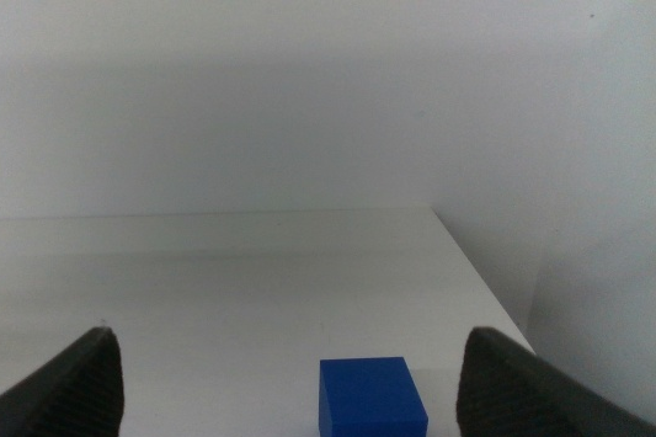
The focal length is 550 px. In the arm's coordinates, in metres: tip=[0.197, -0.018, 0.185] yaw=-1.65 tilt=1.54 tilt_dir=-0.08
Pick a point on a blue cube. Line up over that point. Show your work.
Blue cube: at (371, 396)
Where the gripper would land: below the image
Offset right in the image ≈ 0.051 m
Offset up in the image ≈ 0.156 m
Image right, in the arm's axes = (cos(yaw), sin(yaw)) = (cos(-1.65), sin(-1.65)) = (-0.079, -0.997)
Image up, in the arm's axes = (-sin(yaw), cos(yaw)) = (0.997, -0.079)
Move = offset right × image right + offset up × image up = 0.051 × (-0.079, -0.997) + 0.156 × (0.997, -0.079) = (0.152, -0.063) m
Goal = tip + move = (0.197, -0.018) + (0.152, -0.063) = (0.349, -0.081) m
Length of the move = √(0.152² + (-0.063)²) = 0.165 m
Lined up before the move (within 0.02 m)? 0.165 ≥ 0.02, so no
